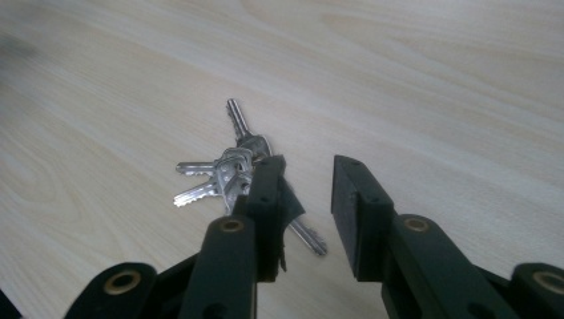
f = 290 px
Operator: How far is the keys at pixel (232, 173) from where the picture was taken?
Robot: 6.4 in
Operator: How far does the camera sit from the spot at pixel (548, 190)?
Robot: 5.0 in
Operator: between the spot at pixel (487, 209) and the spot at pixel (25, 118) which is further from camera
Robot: the spot at pixel (25, 118)
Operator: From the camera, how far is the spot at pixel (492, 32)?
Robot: 6.0 in
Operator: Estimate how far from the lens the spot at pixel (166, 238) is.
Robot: 6.6 in
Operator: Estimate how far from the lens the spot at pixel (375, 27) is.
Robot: 6.7 in
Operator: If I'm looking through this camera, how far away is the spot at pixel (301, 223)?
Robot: 5.9 in
